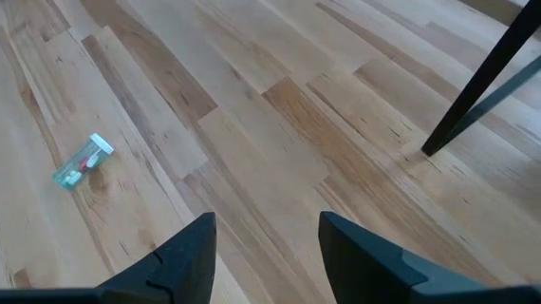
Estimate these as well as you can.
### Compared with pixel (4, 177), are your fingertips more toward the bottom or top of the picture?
bottom

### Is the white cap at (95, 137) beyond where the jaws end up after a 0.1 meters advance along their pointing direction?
yes

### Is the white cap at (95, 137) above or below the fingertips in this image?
above

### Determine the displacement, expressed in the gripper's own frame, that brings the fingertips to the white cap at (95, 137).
left by 0.167 meters, down by 0.023 meters, forward by 0.216 meters

